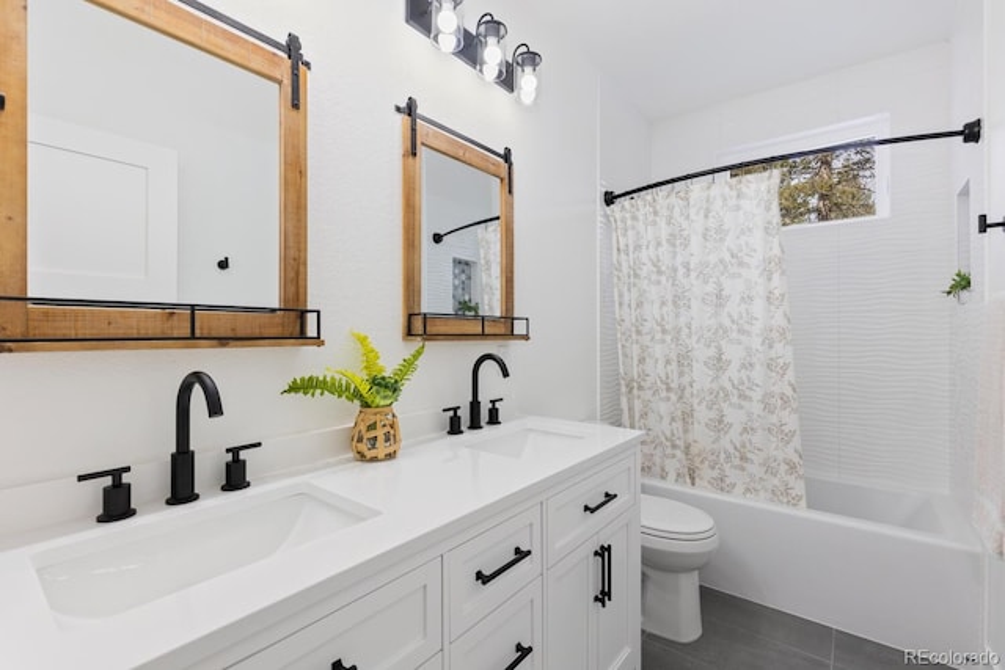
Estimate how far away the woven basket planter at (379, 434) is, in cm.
121.1
